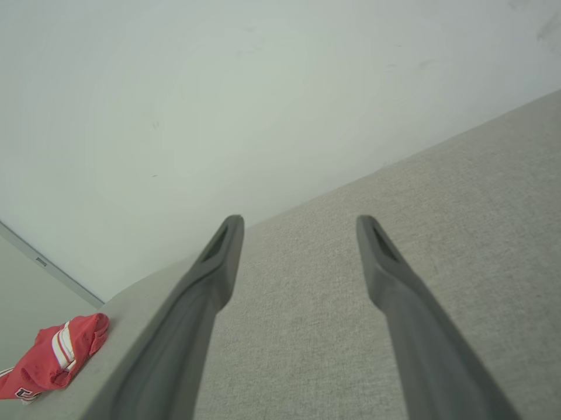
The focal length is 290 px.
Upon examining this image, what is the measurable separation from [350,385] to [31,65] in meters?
0.87

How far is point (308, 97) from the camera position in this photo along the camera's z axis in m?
0.57

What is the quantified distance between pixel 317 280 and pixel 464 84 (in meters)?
0.48

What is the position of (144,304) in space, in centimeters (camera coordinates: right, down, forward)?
(-24.7, 17.2, 52.9)

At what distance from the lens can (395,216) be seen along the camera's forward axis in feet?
1.01

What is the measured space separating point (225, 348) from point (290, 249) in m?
0.14

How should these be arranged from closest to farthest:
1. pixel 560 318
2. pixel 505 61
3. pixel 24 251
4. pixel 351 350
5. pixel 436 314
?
pixel 436 314
pixel 560 318
pixel 351 350
pixel 505 61
pixel 24 251

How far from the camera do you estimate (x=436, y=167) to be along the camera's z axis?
344 mm

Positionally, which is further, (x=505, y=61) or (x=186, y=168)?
(x=186, y=168)

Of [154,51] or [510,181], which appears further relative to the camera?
[154,51]

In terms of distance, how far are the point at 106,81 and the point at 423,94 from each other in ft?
2.18

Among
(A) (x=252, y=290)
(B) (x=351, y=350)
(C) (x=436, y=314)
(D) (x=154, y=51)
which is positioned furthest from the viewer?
(D) (x=154, y=51)

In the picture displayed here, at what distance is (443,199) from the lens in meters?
0.29

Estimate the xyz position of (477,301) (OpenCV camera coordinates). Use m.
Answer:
(0.140, 0.065, 0.192)

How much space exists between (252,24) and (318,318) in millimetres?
518

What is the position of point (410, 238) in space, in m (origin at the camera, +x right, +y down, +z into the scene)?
(0.127, 0.028, 0.271)

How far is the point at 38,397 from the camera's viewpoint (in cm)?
50.2

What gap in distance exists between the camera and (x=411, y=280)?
0.07 meters

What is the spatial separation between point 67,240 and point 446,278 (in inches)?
42.92

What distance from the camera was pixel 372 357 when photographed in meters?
0.21

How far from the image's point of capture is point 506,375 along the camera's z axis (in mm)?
154

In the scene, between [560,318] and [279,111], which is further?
[279,111]

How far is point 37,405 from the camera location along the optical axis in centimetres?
48.1
